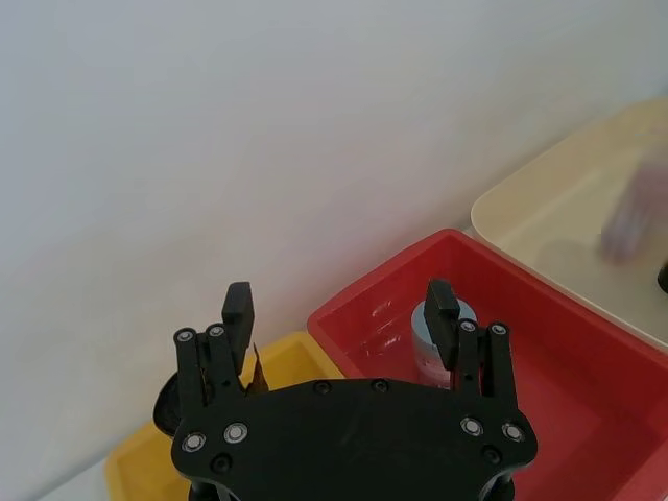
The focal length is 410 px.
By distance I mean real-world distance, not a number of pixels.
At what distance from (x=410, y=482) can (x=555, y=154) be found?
47.7 centimetres

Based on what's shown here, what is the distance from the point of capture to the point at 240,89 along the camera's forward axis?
0.915ft

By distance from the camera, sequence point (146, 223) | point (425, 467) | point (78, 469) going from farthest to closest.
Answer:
point (78, 469)
point (146, 223)
point (425, 467)

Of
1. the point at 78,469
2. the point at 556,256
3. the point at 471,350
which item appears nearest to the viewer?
the point at 471,350

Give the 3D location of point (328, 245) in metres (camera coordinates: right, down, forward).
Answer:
(-0.004, -0.006, 0.392)

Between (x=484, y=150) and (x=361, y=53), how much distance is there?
0.207 m

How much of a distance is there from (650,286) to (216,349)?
17.78 inches

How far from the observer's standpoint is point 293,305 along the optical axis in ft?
1.317

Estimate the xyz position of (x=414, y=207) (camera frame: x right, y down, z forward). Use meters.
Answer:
(0.087, -0.048, 0.435)

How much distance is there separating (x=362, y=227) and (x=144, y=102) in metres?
0.223

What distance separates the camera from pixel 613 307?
405mm

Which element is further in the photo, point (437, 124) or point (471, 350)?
point (437, 124)

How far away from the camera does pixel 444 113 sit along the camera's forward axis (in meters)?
0.396

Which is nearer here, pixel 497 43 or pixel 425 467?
pixel 425 467

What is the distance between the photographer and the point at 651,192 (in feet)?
1.650

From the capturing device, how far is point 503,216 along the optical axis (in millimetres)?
462

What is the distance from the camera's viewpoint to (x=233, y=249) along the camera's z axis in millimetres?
335

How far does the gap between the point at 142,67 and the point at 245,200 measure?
0.115 metres

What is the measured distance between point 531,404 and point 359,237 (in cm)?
21.0

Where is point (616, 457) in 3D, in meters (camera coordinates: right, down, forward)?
(0.209, 0.151, 0.300)

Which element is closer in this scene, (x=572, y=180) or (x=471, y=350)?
(x=471, y=350)

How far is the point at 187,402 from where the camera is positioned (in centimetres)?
12.5

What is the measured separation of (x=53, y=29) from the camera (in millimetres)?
212
